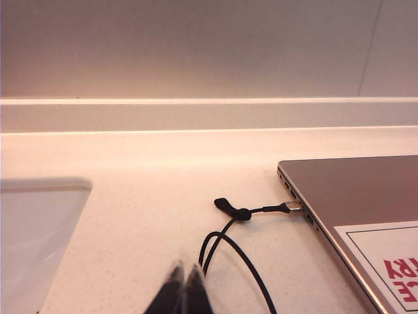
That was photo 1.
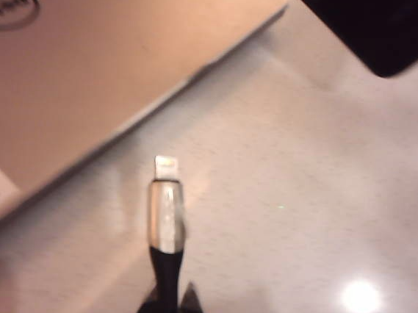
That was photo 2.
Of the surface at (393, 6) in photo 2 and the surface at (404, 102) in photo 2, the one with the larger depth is the surface at (404, 102) in photo 2.
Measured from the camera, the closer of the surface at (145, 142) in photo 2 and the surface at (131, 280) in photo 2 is the surface at (131, 280) in photo 2.
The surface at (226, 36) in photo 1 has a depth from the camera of 18.5 inches.
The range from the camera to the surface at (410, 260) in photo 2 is 7.6 inches.
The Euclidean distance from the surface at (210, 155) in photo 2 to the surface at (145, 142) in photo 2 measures 1.6 inches.
